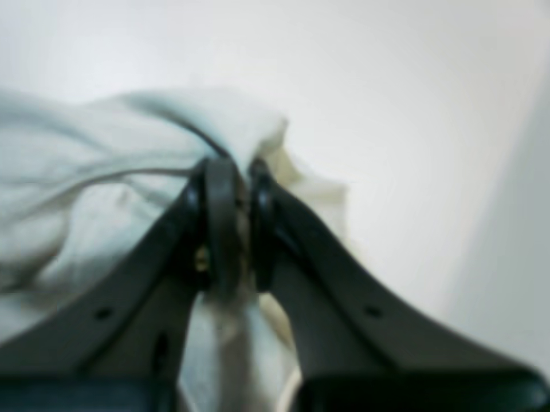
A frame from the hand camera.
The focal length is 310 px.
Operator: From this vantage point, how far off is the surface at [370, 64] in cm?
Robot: 23.3
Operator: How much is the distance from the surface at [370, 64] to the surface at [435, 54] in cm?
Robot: 5.3
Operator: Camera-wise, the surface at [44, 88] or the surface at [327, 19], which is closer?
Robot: surface at [44, 88]
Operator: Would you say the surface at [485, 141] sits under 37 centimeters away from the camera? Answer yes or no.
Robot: yes
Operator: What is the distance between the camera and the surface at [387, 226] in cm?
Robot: 22.8
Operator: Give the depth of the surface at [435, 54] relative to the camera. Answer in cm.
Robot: 24.6
